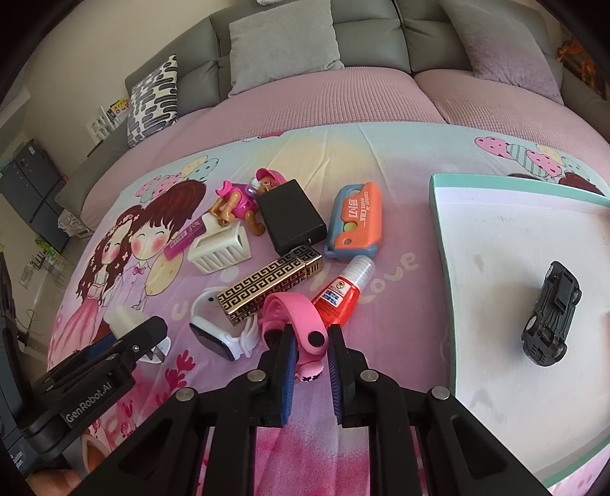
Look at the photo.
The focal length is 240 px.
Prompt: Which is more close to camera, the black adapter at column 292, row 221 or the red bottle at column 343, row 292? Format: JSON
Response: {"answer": "red bottle"}

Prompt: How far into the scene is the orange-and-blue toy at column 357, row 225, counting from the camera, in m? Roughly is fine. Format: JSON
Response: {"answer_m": 0.17}

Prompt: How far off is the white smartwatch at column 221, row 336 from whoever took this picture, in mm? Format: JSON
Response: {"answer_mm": 139}

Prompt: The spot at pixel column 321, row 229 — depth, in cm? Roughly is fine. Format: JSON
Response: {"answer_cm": 18}

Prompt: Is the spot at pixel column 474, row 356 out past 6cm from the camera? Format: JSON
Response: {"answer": true}

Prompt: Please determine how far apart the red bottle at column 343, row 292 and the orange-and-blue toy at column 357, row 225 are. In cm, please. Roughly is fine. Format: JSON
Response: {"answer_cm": 5}

